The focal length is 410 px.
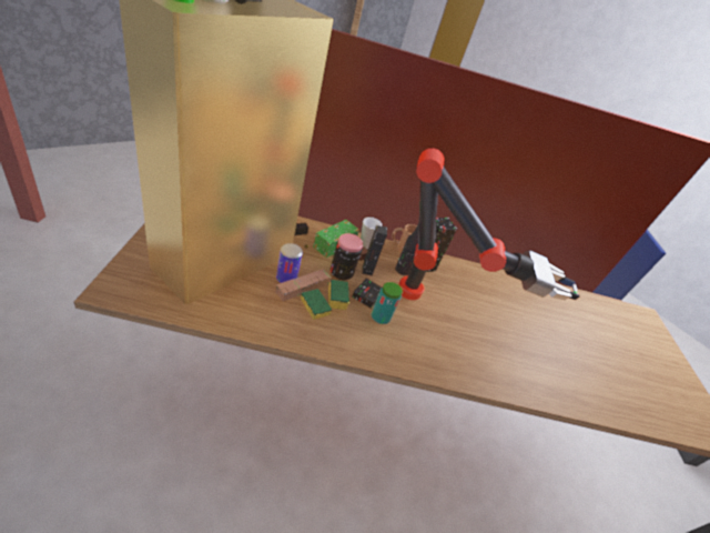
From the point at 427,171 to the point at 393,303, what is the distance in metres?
0.387

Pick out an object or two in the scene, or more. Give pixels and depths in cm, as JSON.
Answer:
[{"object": "can", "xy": [288, 262], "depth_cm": 123.0}, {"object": "jar", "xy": [386, 302], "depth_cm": 120.0}, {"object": "box", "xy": [331, 237], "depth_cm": 142.6}, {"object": "bottle", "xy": [407, 253], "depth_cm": 140.8}]

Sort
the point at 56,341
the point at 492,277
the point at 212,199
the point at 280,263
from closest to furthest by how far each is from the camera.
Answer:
the point at 212,199, the point at 280,263, the point at 492,277, the point at 56,341

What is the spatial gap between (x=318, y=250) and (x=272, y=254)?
0.191 m

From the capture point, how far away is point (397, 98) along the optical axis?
1611mm

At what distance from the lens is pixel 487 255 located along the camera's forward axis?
1144 millimetres

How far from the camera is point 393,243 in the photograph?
5.253 feet

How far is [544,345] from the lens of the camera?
1372 mm

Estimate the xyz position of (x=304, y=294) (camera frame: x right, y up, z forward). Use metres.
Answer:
(-0.154, -0.086, 1.246)

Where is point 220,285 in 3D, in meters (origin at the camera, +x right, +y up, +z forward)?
(-0.399, -0.057, 1.209)

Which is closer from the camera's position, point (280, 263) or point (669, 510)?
point (280, 263)

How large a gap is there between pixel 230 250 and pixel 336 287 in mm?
341

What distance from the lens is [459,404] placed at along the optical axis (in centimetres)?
202.4

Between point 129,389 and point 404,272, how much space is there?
4.047ft

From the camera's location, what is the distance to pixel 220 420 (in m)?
1.685

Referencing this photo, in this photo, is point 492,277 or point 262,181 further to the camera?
point 492,277

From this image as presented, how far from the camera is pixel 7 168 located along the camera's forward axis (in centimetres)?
203.5

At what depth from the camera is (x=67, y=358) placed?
1726 mm
